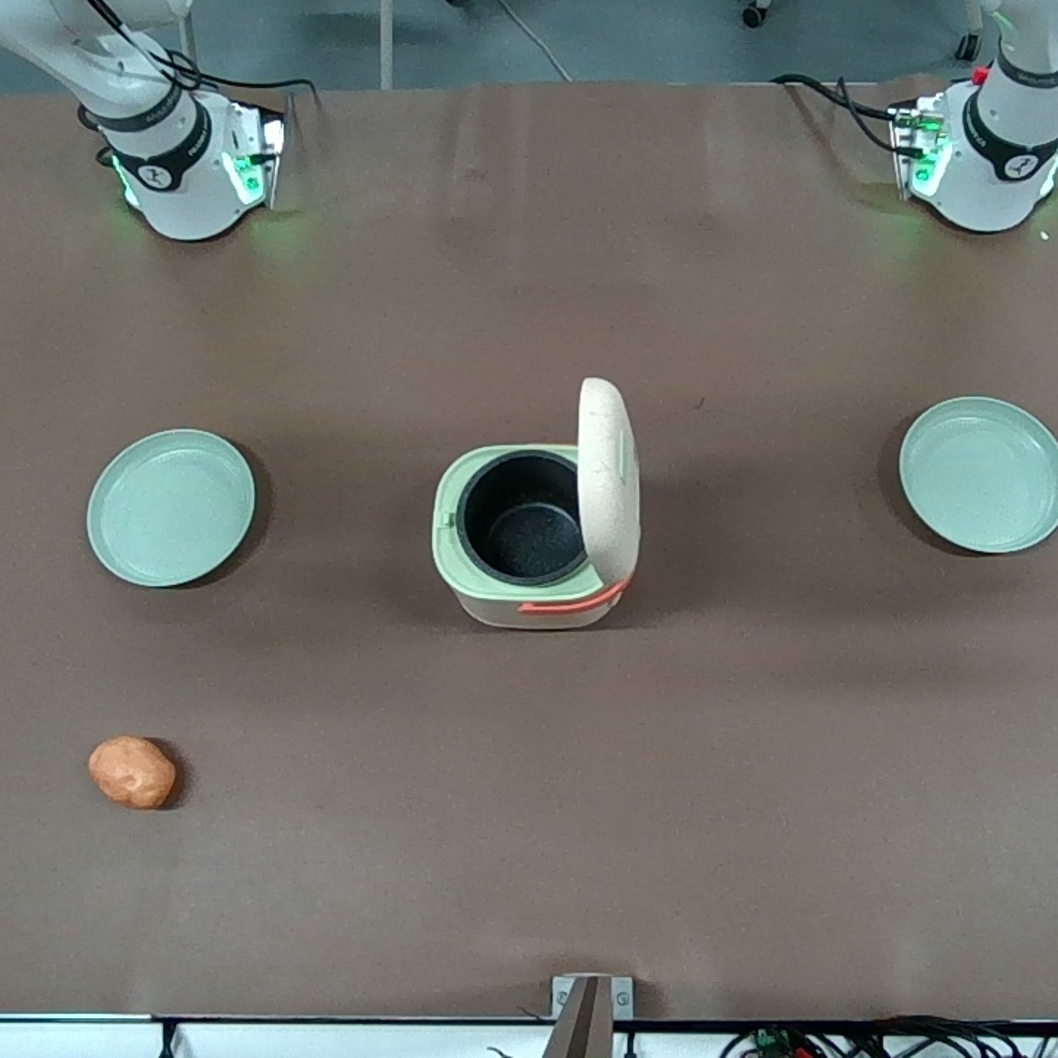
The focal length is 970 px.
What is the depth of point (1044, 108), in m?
1.09
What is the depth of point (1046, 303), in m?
1.24
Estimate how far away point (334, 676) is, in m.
1.08
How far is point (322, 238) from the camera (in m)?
1.29
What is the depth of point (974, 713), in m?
1.05
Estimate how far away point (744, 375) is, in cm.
120.4
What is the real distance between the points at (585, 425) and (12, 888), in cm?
78.3
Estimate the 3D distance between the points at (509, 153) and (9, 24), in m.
0.59
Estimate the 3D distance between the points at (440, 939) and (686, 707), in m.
0.35
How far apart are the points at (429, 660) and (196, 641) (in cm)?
26.9
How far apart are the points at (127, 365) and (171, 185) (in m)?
0.23
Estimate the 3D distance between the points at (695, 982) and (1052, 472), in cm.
70.1
